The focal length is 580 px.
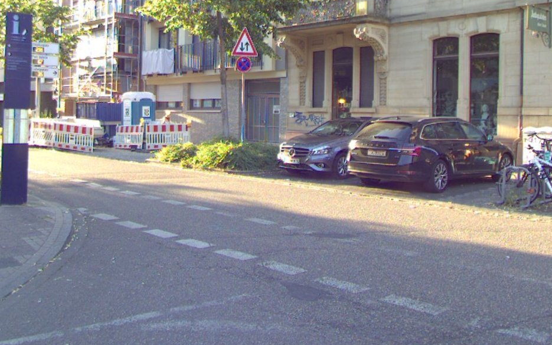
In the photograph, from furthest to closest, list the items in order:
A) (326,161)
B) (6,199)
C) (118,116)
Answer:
1. (118,116)
2. (326,161)
3. (6,199)

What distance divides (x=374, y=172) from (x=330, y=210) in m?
3.58

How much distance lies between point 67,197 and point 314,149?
21.0 feet

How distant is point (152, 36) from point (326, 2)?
1258cm

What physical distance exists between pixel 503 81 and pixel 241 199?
10.8 meters

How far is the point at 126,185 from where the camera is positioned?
1111cm

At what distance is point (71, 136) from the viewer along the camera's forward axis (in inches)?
833

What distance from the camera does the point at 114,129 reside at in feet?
79.0

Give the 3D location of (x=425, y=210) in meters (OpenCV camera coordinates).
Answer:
(2.27, 0.54, 9.52)

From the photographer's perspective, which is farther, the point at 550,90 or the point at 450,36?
the point at 450,36

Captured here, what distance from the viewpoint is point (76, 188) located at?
10.5 m

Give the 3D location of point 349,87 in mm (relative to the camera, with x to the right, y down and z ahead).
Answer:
(2563, -2936, 21152)

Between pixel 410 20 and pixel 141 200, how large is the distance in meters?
13.0

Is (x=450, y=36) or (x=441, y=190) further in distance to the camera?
(x=450, y=36)

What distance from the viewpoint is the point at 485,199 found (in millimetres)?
11067

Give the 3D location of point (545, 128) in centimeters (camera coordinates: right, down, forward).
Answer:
(690, -116, 1622)

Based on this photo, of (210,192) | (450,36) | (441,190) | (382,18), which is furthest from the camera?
(450,36)

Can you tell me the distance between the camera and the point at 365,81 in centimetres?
2079

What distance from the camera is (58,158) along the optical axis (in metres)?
15.7

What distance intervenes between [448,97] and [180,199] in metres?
13.2

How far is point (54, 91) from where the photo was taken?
33.9 m

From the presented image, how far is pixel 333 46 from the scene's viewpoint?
81.8 feet

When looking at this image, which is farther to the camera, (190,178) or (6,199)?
(190,178)
